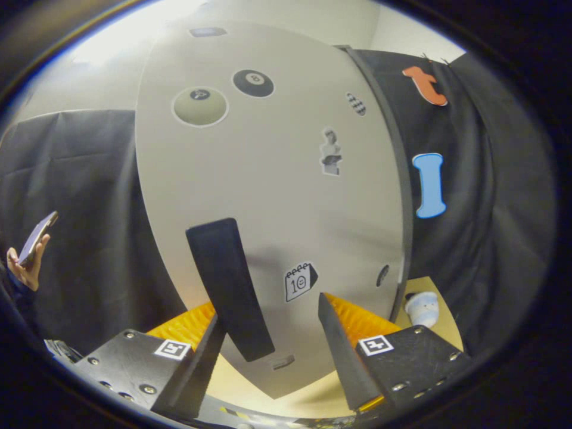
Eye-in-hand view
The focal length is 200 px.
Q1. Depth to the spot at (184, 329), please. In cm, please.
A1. around 8.1 centimetres

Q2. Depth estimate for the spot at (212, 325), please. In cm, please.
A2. around 9.2 centimetres

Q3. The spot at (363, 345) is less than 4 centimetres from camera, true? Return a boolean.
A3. false

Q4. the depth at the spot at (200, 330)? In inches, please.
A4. around 3.3 inches

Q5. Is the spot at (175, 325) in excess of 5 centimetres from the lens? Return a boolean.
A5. true

